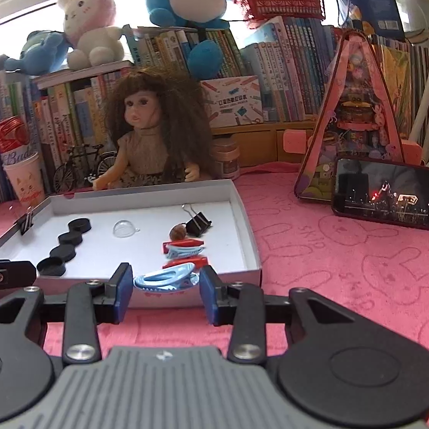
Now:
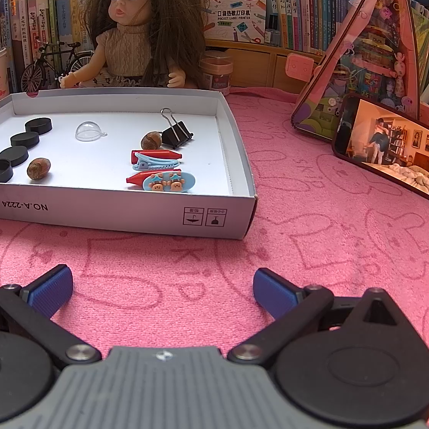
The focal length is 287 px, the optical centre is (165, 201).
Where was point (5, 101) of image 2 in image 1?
[46, 203]
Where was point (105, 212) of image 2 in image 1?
[149, 294]
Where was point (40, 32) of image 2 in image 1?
[66, 136]
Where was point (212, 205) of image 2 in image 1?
[229, 280]
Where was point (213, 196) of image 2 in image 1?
[228, 273]
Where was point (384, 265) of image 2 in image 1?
[378, 299]
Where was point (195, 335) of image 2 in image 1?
hidden
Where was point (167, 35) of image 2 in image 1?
[178, 134]
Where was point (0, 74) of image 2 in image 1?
[35, 177]
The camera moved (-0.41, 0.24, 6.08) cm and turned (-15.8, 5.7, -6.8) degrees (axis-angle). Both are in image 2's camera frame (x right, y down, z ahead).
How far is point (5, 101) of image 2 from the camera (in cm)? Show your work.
In image 1: (46, 203)
Lens distortion: too large to triangulate
Depth by eye ≈ 34.7 cm
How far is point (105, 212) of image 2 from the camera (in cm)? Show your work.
In image 1: (149, 294)
Lens distortion: small
Corrected for the turn = (149, 294) rotated by (15.8, -5.7, 6.8) degrees = (115, 208)
Disparity in x = 115 - 105 = 10 px
Pixels from centre = 115 - 165 = -50 px
Depth = (focal length · move right - pixels from centre · move ahead) / disparity = (287 · (-0.41) - (-50) · 6.08) / 10 = (-117.67 - (-304)) / 10 = 186.33 / 10 = 18.6 cm
